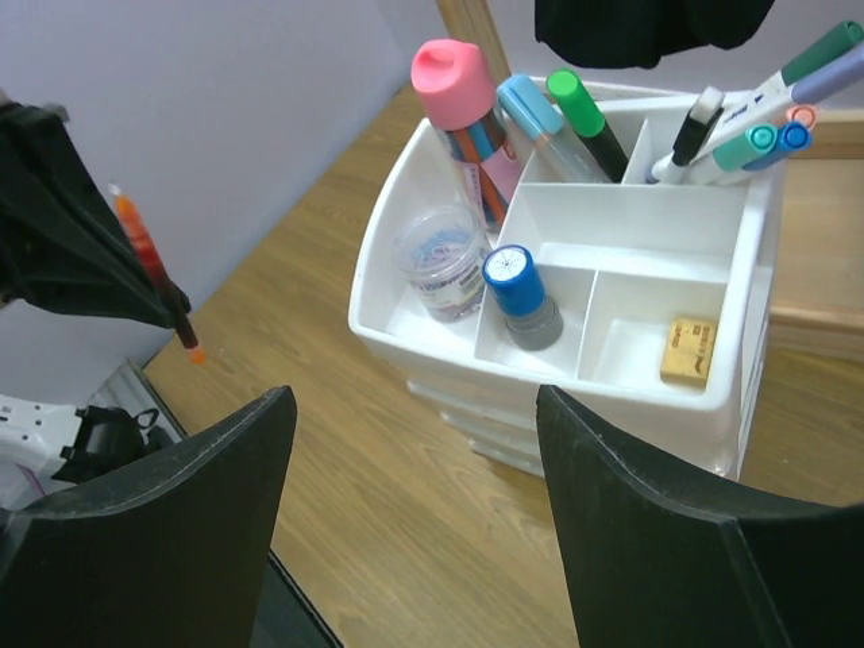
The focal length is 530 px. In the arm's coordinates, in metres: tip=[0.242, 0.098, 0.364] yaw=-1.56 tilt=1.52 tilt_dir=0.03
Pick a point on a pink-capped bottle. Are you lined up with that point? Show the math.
Pink-capped bottle: at (454, 87)
Going straight down, the gripper lands at: (615, 599)
Offset right in the image ≈ 0.009 m (measured in the arm's xy plane; from this camera angle, the point appears left of the landing spot)
Offset up in the image ≈ 0.201 m
Image right, in the arm's axes = (cos(yaw), sin(yaw)) = (cos(-1.56), sin(-1.56)) = (0.011, -1.000)
Image up, in the arm's axes = (-sin(yaw), cos(yaw)) = (1.000, 0.011)
Move = offset right × image right + offset up × image up = 0.009 × (0.011, -1.000) + 0.201 × (1.000, 0.011) = (0.201, -0.007) m
Goal = tip + move = (0.242, 0.098) + (0.201, -0.007) = (0.443, 0.091) m
Length of the move = √(0.201² + (-0.007)²) = 0.201 m
Lined up (within 0.02 m)? 0.201 ≥ 0.02, so no
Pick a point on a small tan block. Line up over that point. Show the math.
Small tan block: at (689, 351)
Going straight down, the gripper lands at: (615, 599)
Offset right in the image ≈ 0.086 m
Offset up in the image ≈ 0.074 m
Image right, in the arm's axes = (cos(yaw), sin(yaw)) = (cos(-1.56), sin(-1.56)) = (0.011, -1.000)
Image up, in the arm's axes = (-sin(yaw), cos(yaw)) = (1.000, 0.011)
Move = offset right × image right + offset up × image up = 0.086 × (0.011, -1.000) + 0.074 × (1.000, 0.011) = (0.075, -0.085) m
Goal = tip + move = (0.242, 0.098) + (0.075, -0.085) = (0.317, 0.013) m
Length of the move = √(0.075² + (-0.085)²) = 0.113 m
Lined up already (within 0.02 m)? 0.113 ≥ 0.02, so no
